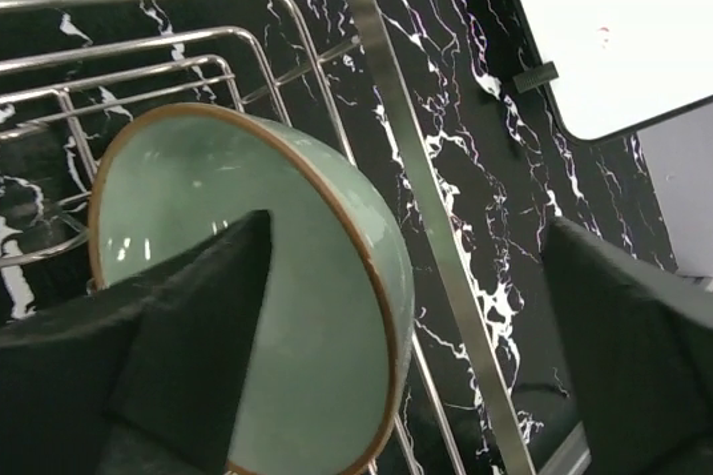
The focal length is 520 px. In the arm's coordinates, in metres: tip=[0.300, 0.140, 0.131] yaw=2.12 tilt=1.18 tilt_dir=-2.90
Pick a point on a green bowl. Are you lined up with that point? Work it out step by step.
Green bowl: at (206, 176)
Spot straight below the gripper: (404, 230)
Error right in the picture ≈ -0.043 m
Error up in the picture ≈ 0.019 m
Picture right, in the arm's axes = (cos(yaw), sin(yaw)) = (cos(2.12), sin(2.12)) = (-0.522, 0.853)
Picture up, in the arm's axes = (-sin(yaw), cos(yaw)) = (-0.853, -0.522)
Move = error right * picture right + error up * picture up = -0.043 * (-0.522, 0.853) + 0.019 * (-0.853, -0.522) = (0.006, -0.047) m
Goal = tip + move = (0.300, 0.140) + (0.006, -0.047) = (0.306, 0.093) m
Length of the move = sqrt(0.006^2 + (-0.047)^2) = 0.047 m
Lined up (within 0.02 m)? 0.047 >= 0.02, so no
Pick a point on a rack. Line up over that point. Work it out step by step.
Rack: at (381, 85)
Spot straight below the gripper: (404, 230)
Error right in the picture ≈ 0.004 m
Error up in the picture ≈ 0.051 m
Picture right, in the arm's axes = (cos(yaw), sin(yaw)) = (cos(2.12), sin(2.12)) = (-0.522, 0.853)
Picture up, in the arm's axes = (-sin(yaw), cos(yaw)) = (-0.853, -0.522)
Move = error right * picture right + error up * picture up = 0.004 * (-0.522, 0.853) + 0.051 * (-0.853, -0.522) = (-0.046, -0.023) m
Goal = tip + move = (0.300, 0.140) + (-0.046, -0.023) = (0.254, 0.117) m
Length of the move = sqrt((-0.046)^2 + (-0.023)^2) = 0.051 m
Lined up before the move (within 0.02 m)? 0.051 >= 0.02, so no
